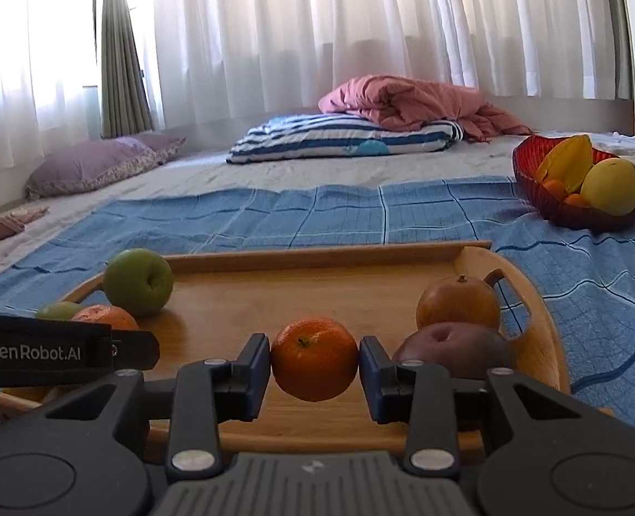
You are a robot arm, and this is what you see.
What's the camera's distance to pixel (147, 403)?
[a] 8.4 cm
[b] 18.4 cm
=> [a] 8.4 cm
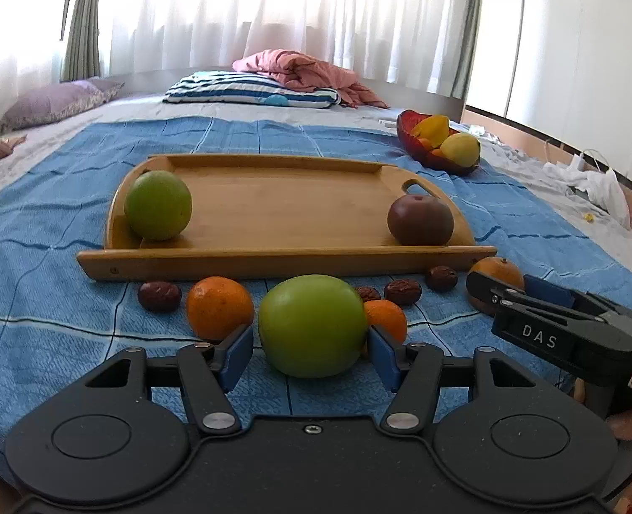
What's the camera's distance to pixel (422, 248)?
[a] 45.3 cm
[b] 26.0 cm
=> [b] 26.0 cm
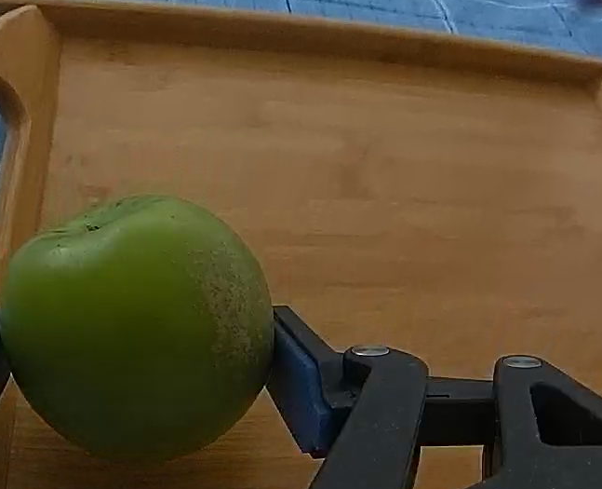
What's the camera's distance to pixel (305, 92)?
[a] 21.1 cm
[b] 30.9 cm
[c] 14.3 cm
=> [b] 30.9 cm
